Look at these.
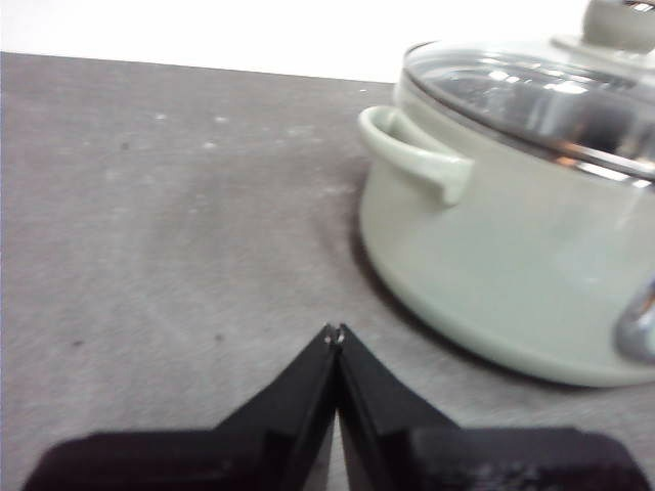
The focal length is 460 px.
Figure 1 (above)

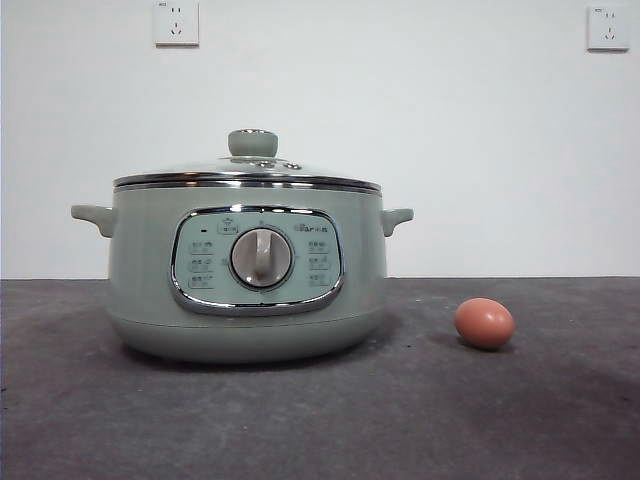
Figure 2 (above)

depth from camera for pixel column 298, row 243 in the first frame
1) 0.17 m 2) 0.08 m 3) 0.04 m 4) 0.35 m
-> 4
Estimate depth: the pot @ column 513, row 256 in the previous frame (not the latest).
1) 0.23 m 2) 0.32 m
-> 1
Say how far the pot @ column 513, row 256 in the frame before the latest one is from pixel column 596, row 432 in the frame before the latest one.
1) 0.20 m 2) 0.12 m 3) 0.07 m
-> 2
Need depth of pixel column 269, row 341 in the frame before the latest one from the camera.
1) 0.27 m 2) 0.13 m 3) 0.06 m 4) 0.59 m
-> 1
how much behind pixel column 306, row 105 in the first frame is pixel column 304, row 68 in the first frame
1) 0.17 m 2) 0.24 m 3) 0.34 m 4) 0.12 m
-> 4
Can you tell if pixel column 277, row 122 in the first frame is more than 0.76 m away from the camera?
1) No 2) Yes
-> 1
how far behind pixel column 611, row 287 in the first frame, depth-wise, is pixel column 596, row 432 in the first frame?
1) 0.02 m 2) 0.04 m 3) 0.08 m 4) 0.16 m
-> 2
